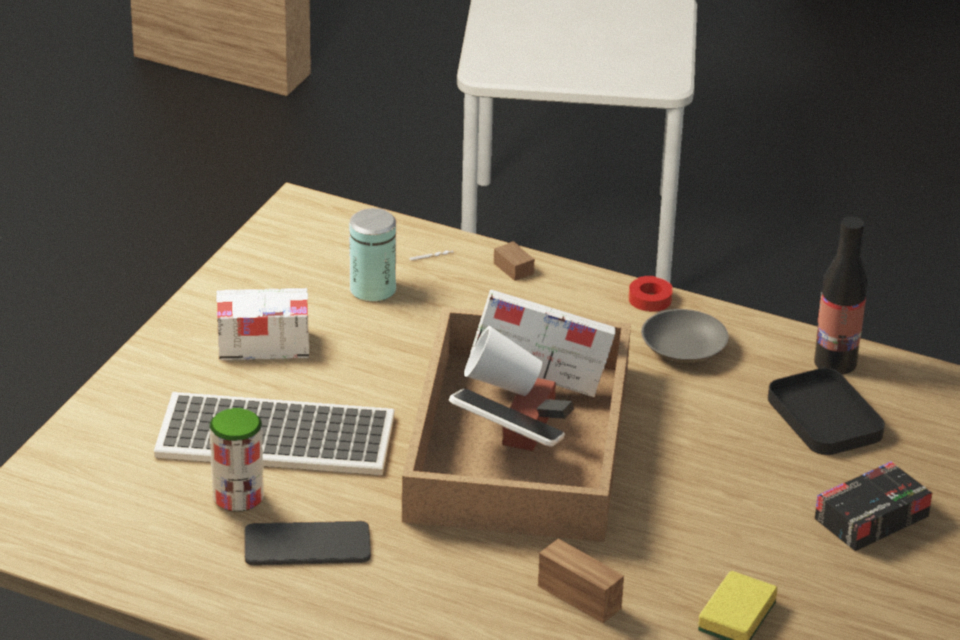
Prompt: The phone at column 307, row 543 to the box at column 873, row 506, how far, in cm? Roughly is fine. Reply in plain English.
Response: Just about 72 centimetres.

Prompt: What's the depth of point column 387, row 436 in this frame, in cm? Roughly is fine. Reply in plain English.
Response: Approximately 349 centimetres.

Prompt: Give me the direct distance from point column 847, row 335 to the block at column 580, row 581. Answer in cm. Roughly is fine. Reply in plain English.
Response: Straight line: 63 centimetres.

Prompt: What distance separates point column 444, row 515 from the camera, in cm? Roughly is fine. Reply in plain English.
Response: I'd estimate 335 centimetres.

Prompt: How far does the phone at column 307, row 543 lie from the point of view of this shot, in cm? Roughly is fine. Reply in plain English.
Response: It's about 331 centimetres away.

